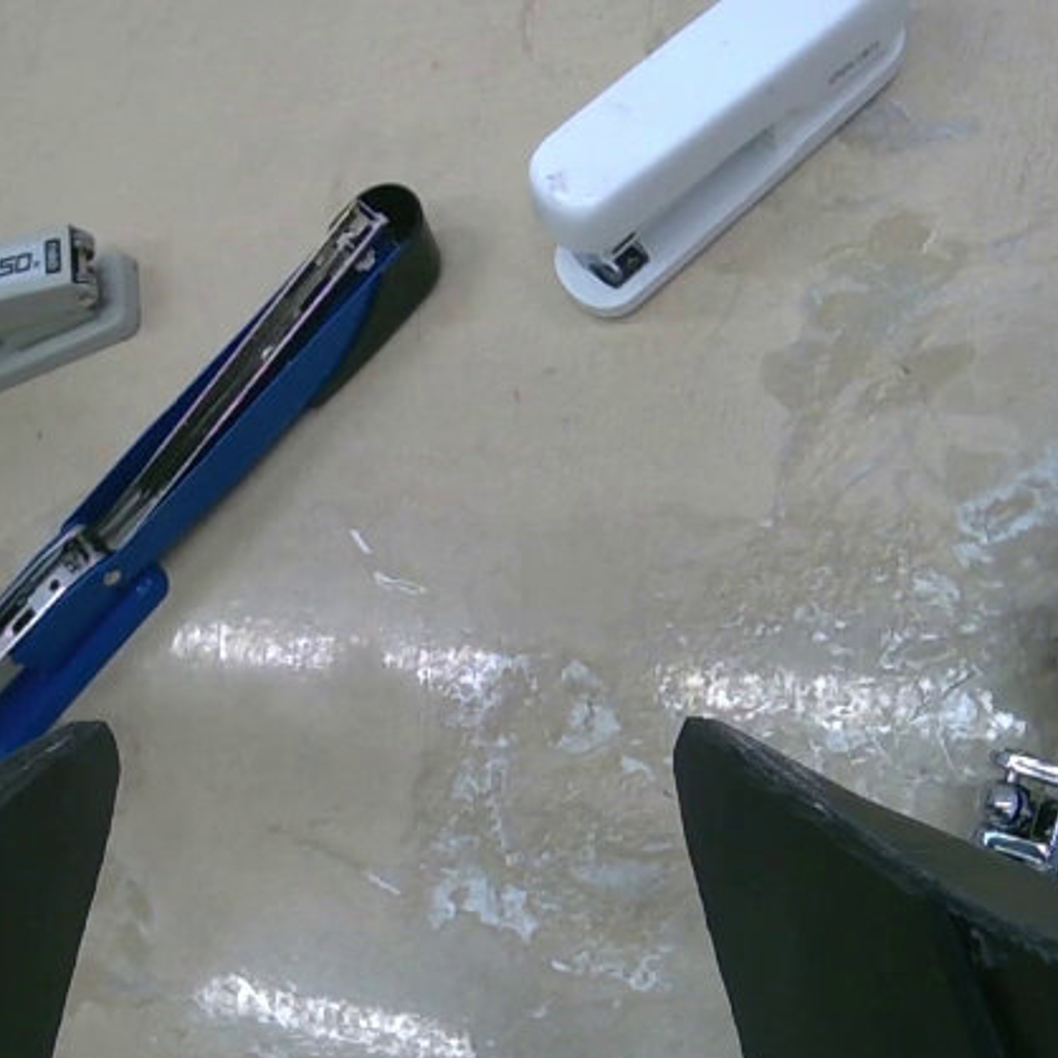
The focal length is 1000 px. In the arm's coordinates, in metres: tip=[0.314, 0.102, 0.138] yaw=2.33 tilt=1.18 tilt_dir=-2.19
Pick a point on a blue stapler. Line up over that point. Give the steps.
Blue stapler: pixel (94, 583)
Where the gripper would land: (591, 804)
Gap right in the image: about -0.144 m
Gap up in the image: about 0.069 m
Image right, in the arm's axes = (cos(yaw), sin(yaw)) = (cos(2.33), sin(2.33)) = (-0.688, 0.725)
Image up, in the arm's axes = (-sin(yaw), cos(yaw)) = (-0.725, -0.688)
Move = gap right * image right + gap up * image up = -0.144 * (-0.688, 0.725) + 0.069 * (-0.725, -0.688) = (0.049, -0.152) m
New position = tip + move = (0.314, 0.102) + (0.049, -0.152) = (0.363, -0.050) m
Distance to move = sqrt(0.049^2 + (-0.152)^2) = 0.160 m
Lined up already (within 0.02 m)? 0.160 >= 0.02, so no
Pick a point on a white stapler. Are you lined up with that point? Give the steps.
White stapler: pixel (702, 127)
Where the gripper would land: (591, 804)
Gap right in the image: about 0.047 m
Gap up in the image: about 0.153 m
Image right, in the arm's axes = (cos(yaw), sin(yaw)) = (cos(2.33), sin(2.33)) = (-0.688, 0.725)
Image up, in the arm's axes = (-sin(yaw), cos(yaw)) = (-0.725, -0.688)
Move = gap right * image right + gap up * image up = 0.047 * (-0.688, 0.725) + 0.153 * (-0.725, -0.688) = (-0.143, -0.071) m
New position = tip + move = (0.314, 0.102) + (-0.143, -0.071) = (0.171, 0.031) m
Distance to move = sqrt((-0.143)^2 + (-0.071)^2) = 0.160 m
Lined up (within 0.02 m)? 0.160 >= 0.02, so no
